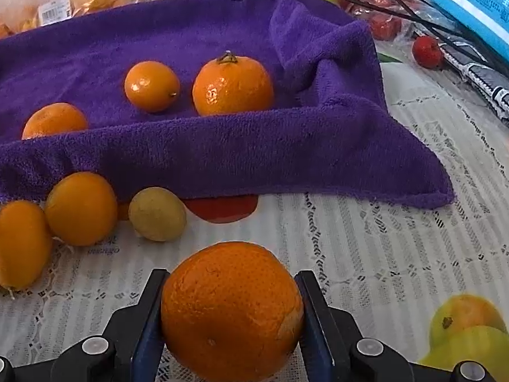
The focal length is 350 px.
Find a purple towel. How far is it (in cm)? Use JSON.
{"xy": [329, 134], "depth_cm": 15.0}
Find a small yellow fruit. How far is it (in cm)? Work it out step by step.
Location: (157, 214)
Opposite edges: (128, 214), (186, 214)
Span in the image = 186 - 128 = 58 px
Actual span ≈ 2.5 cm
Depth = focal length × actual span / span in the image = 350 × 2.5 / 58 = 15.1 cm
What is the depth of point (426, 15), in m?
0.254
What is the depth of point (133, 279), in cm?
14.6
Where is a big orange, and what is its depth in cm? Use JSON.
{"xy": [230, 302], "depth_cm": 8.7}
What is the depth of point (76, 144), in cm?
15.5
